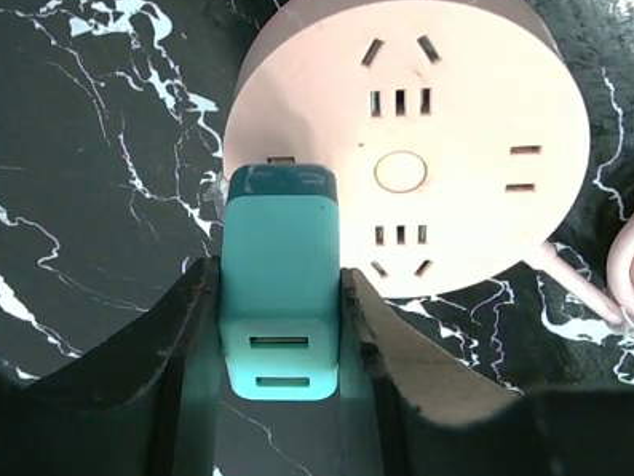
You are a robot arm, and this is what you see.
Suppose the image is mirrored top-to-bottom; is the teal plug at pixel (280,241) then positioned higher in it than the round white socket hub at pixel (408,74)?
yes
If the round white socket hub at pixel (408,74) is pushed straight away from the teal plug at pixel (280,241), which way does the round white socket hub at pixel (408,74) slide in the image, left or right?
right
Which way should the wrist shift in the image, left or right, to go from hovering above the round white socket hub at pixel (408,74) to hovering above the teal plug at pixel (280,241)?
left
Working up from the photo's lower edge, would the teal plug at pixel (280,241) be met later than the round white socket hub at pixel (408,74)?
no
